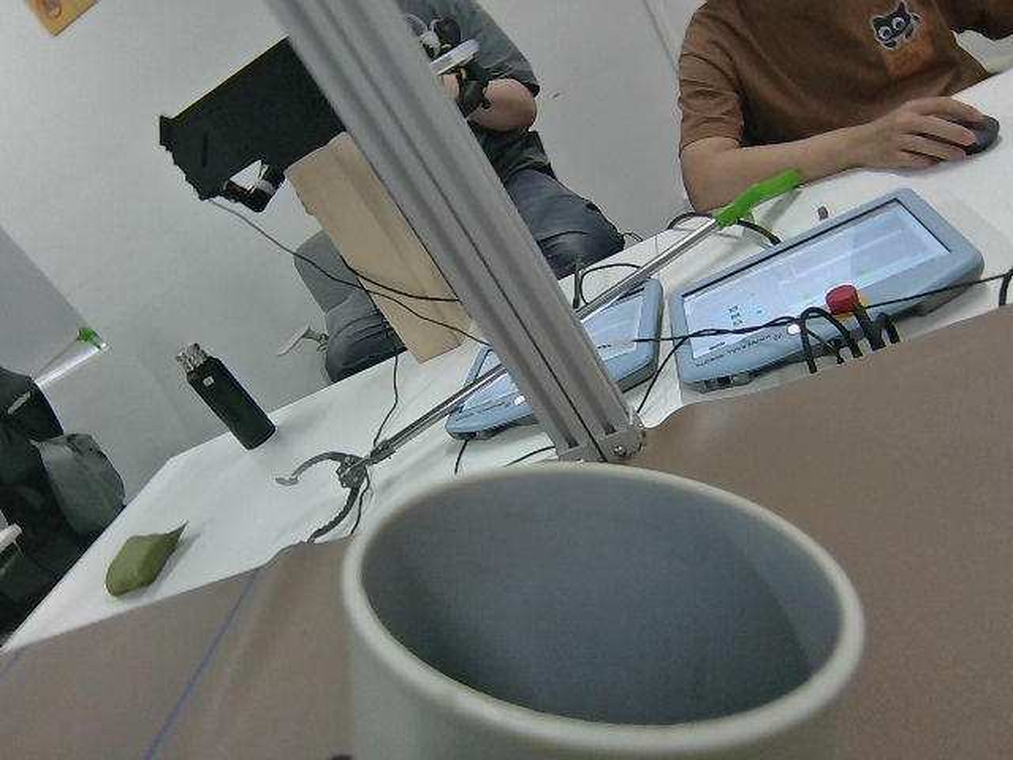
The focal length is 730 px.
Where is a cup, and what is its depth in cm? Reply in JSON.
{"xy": [561, 610], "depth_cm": 16.5}
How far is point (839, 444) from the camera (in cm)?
46.8
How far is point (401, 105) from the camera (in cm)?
45.1
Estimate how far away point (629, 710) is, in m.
0.164
